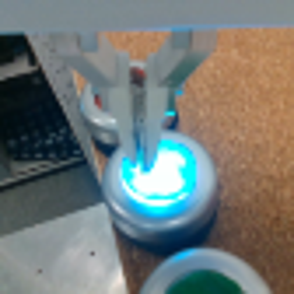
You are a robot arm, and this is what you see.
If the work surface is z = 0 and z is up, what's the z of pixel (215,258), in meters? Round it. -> 0.04 m
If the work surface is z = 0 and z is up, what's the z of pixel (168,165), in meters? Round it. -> 0.04 m
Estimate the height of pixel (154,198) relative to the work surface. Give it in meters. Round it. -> 0.04 m
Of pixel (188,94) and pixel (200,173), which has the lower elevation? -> Pixel (188,94)
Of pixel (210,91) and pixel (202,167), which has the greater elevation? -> Pixel (202,167)
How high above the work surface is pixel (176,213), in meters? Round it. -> 0.04 m
